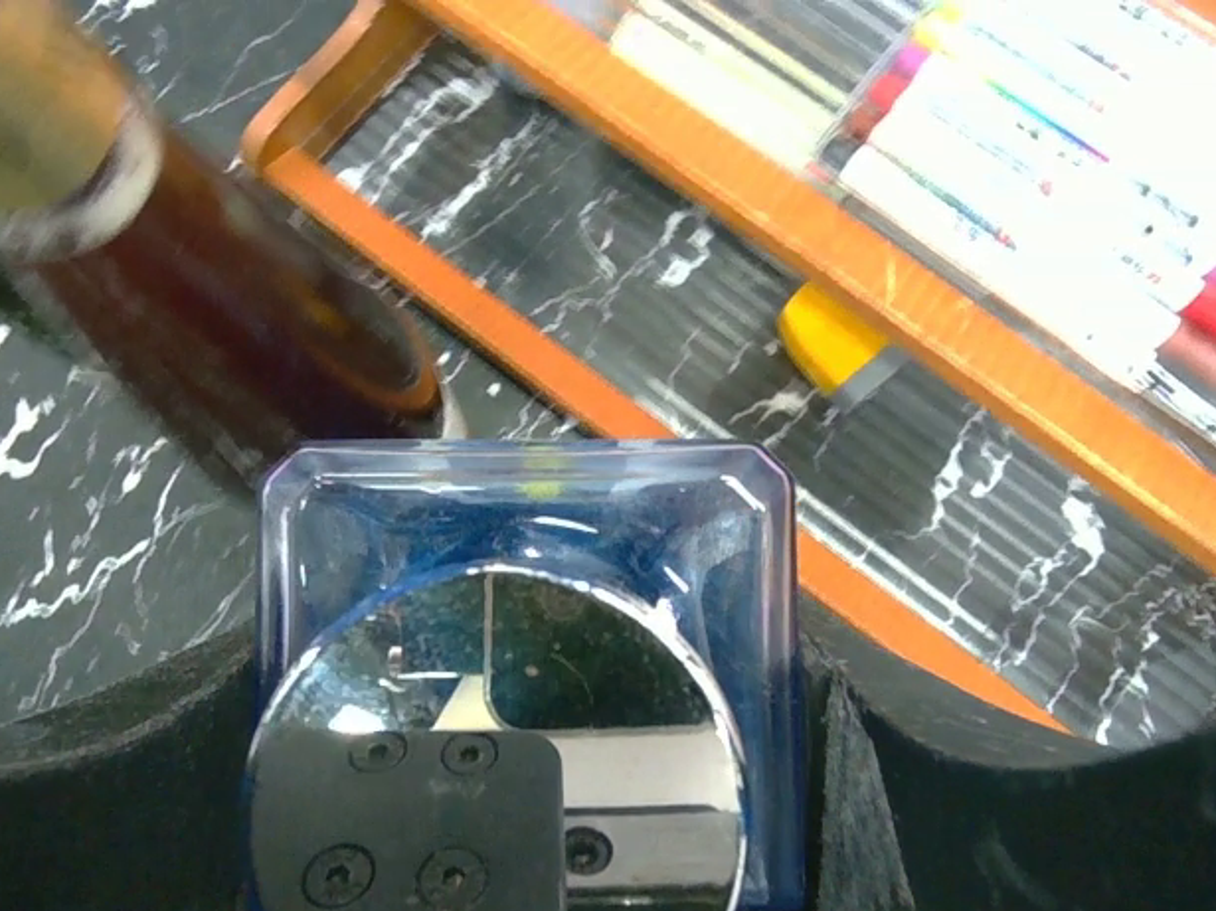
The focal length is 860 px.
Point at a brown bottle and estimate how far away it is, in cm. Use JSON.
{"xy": [236, 317], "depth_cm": 16.0}
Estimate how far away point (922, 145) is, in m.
0.225
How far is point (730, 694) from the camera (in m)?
0.099
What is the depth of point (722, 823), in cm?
7.8
